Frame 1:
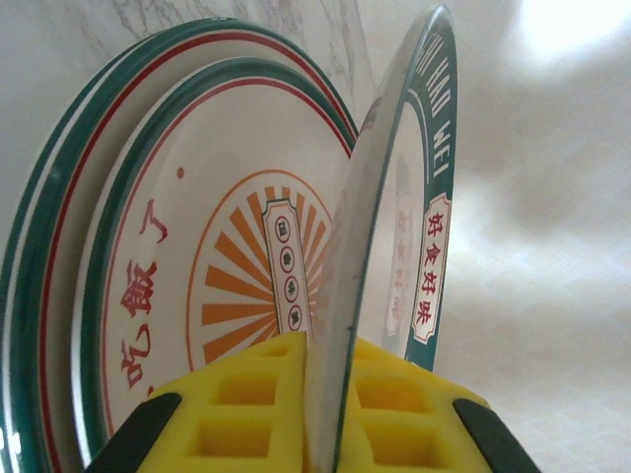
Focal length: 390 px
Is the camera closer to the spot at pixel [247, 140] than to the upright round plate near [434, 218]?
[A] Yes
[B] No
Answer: [A]
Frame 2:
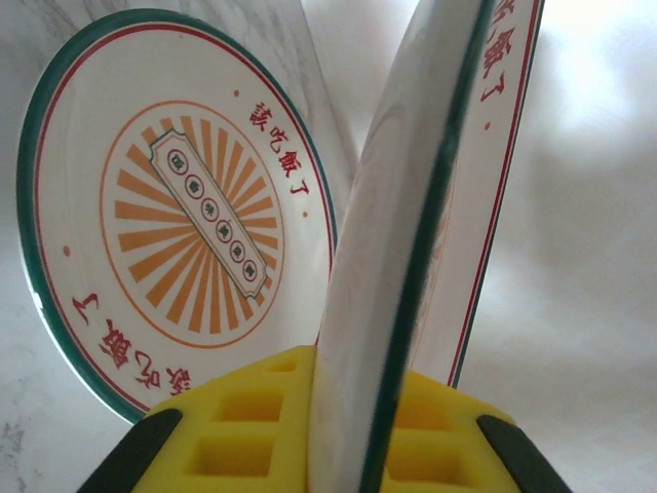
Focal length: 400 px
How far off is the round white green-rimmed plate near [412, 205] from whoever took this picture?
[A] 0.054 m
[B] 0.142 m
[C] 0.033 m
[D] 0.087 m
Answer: [A]
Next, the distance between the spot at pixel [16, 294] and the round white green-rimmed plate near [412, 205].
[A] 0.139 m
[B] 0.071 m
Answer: [A]
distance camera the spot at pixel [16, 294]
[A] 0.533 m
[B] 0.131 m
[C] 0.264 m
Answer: [B]
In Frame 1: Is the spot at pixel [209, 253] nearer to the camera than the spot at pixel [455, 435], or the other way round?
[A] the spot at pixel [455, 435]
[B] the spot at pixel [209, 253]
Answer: [A]
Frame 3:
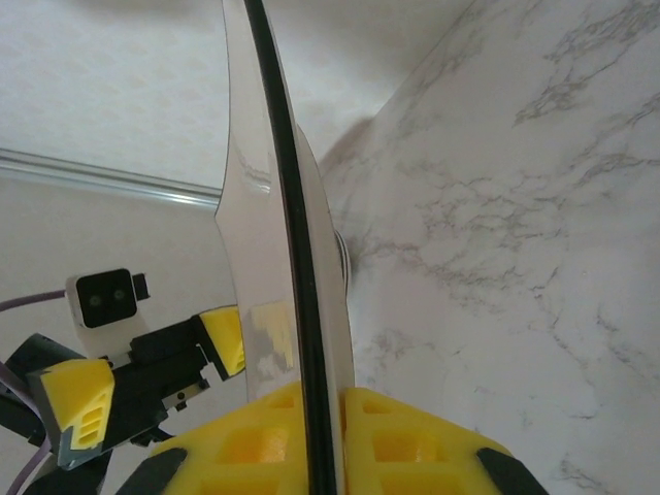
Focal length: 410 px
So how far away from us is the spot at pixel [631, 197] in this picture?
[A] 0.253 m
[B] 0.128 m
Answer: [A]
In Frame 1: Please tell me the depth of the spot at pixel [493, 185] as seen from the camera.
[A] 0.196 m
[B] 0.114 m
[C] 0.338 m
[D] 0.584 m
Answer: [C]
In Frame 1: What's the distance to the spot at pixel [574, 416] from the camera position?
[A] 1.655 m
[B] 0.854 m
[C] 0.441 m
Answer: [C]
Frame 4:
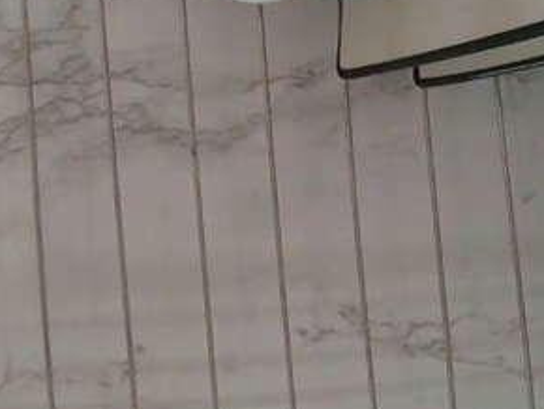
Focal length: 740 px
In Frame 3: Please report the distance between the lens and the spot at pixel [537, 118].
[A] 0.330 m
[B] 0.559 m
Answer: [A]
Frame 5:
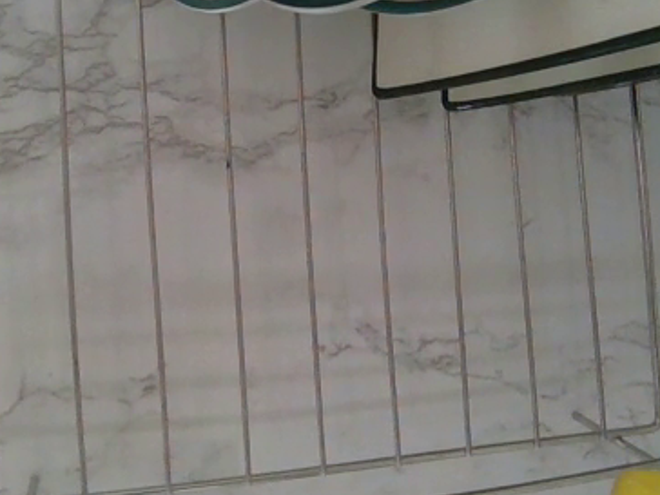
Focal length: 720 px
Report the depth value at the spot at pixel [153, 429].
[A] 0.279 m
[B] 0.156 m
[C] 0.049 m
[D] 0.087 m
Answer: [A]
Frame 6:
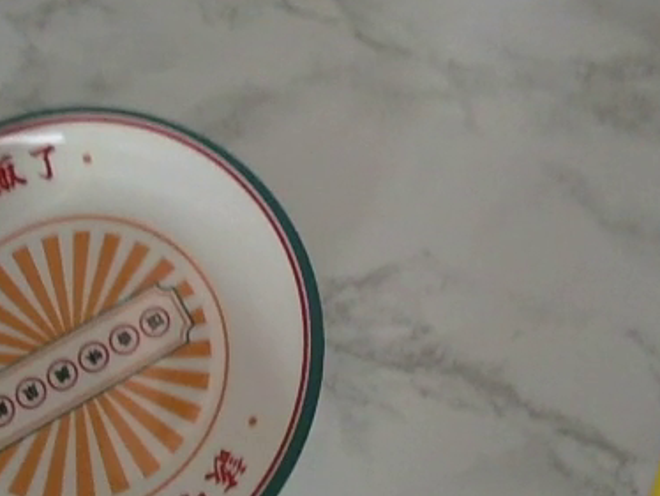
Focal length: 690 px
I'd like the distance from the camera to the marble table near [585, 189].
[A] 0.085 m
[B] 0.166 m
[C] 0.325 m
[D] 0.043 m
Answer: [C]
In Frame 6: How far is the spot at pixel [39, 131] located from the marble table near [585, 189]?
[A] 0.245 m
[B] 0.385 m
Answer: [A]
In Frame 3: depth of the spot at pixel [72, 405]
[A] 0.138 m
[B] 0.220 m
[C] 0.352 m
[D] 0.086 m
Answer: [B]
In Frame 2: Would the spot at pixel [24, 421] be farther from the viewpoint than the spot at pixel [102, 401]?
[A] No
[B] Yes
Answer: [A]
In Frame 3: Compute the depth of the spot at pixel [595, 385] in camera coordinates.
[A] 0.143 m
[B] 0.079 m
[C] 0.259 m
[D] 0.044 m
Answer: [C]
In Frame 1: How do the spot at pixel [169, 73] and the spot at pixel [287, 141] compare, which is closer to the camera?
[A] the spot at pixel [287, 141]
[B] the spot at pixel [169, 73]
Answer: [B]
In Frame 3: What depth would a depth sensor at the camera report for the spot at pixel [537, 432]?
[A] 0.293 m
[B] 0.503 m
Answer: [A]
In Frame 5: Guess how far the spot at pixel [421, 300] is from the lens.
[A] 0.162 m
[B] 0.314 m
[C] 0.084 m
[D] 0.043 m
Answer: [B]
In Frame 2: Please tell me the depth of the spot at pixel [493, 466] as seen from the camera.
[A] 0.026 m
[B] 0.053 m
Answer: [B]
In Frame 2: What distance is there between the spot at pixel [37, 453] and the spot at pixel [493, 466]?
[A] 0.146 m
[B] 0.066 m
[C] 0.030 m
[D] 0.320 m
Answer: [A]
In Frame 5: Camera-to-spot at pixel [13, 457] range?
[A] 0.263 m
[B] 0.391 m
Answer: [A]
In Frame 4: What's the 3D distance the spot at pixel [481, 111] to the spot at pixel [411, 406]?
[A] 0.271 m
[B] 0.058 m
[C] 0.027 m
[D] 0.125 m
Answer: [D]
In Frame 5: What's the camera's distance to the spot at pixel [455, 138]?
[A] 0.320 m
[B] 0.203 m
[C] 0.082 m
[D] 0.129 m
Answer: [A]
